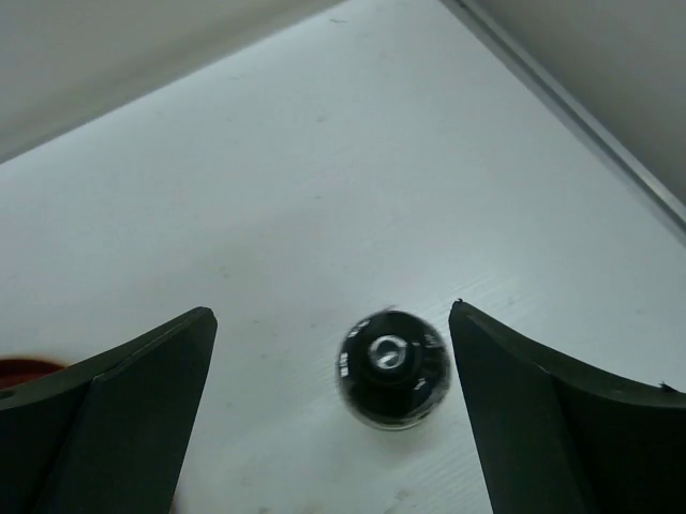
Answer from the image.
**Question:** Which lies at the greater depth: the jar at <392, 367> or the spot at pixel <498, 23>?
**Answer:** spot at pixel <498, 23>

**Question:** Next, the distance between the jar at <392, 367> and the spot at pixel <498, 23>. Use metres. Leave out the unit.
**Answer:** 0.444

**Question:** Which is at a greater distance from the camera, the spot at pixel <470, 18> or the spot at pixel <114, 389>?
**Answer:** spot at pixel <470, 18>

